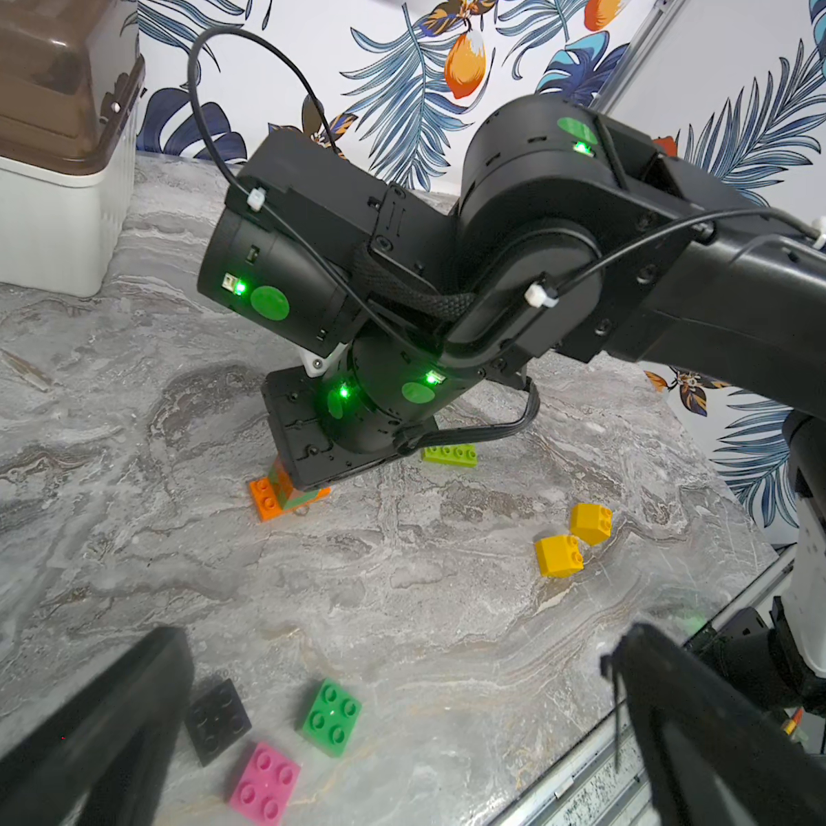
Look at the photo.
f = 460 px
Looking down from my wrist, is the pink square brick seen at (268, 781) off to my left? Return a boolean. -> true
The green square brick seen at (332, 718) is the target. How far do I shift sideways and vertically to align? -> The move is 51 mm to the left and 240 mm down.
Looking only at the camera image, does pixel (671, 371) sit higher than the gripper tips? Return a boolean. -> True.
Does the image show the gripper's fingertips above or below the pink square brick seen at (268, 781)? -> In the image, the gripper's fingertips are above the pink square brick seen at (268, 781).
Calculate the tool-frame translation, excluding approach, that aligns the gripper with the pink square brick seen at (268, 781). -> The alignment correction needed for the pink square brick seen at (268, 781) in the gripper frame is 85 mm to the left and 240 mm down.
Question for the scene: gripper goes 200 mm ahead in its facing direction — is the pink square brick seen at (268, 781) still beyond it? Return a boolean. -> false
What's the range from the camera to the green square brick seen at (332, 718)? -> Roughly 314 mm.
